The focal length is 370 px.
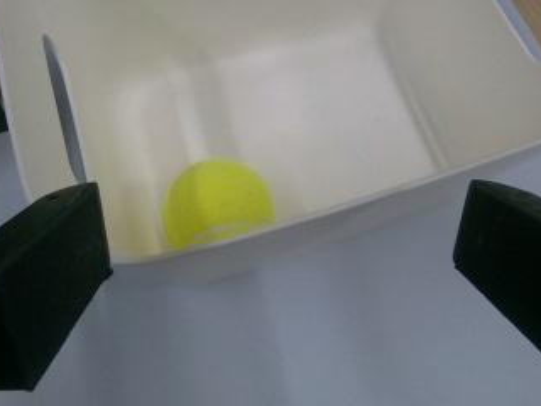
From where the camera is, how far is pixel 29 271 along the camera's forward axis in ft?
0.197

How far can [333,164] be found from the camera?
0.895 feet

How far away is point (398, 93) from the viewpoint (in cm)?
29.7

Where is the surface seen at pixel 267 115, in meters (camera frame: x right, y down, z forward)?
(-0.002, -0.067, 0.282)

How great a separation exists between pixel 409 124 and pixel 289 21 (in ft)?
0.404

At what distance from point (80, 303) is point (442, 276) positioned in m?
0.243

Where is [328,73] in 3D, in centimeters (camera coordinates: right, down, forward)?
(4.7, -10.4, 29.8)

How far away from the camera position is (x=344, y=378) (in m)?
0.232

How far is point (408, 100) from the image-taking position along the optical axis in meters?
0.296

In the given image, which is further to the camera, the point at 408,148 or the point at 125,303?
the point at 408,148

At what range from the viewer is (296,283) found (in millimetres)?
247

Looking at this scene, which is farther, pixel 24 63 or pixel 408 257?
pixel 408 257

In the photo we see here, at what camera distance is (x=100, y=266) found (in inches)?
3.26

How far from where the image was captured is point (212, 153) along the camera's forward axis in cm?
26.9

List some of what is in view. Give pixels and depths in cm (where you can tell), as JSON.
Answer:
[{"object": "ball", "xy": [218, 202]}, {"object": "bin", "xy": [320, 109], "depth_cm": 28.7}]

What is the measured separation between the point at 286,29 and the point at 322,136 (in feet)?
0.301

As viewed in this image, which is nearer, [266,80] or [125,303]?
[125,303]
